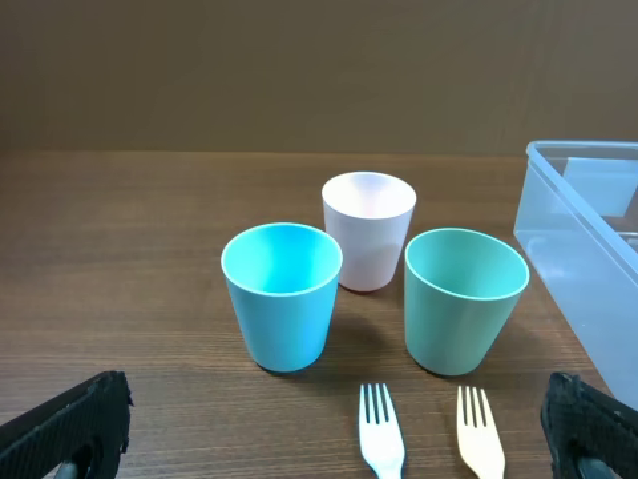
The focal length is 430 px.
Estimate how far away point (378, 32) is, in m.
0.533
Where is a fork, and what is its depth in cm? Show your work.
Position in the image: (383, 450)
Endpoints: (359, 434), (398, 429)
Apparent span = sqrt((398 - 359)^2 + (434 - 429)^2) = 39 px
Actual span: about 2.4 cm
Distance = focal length * actual span / apparent span = 430 * 2.4 / 39 = 26.5 cm
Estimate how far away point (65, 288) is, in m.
0.361
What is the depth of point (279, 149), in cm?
61.4
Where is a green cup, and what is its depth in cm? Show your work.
Position in the image: (465, 268)
Endpoints: (463, 372), (468, 230)
Apparent span = sqrt((468 - 463)^2 + (372 - 230)^2) = 142 px
Actual span: about 9.9 cm
Distance = focal length * actual span / apparent span = 430 * 9.9 / 142 = 30.0 cm
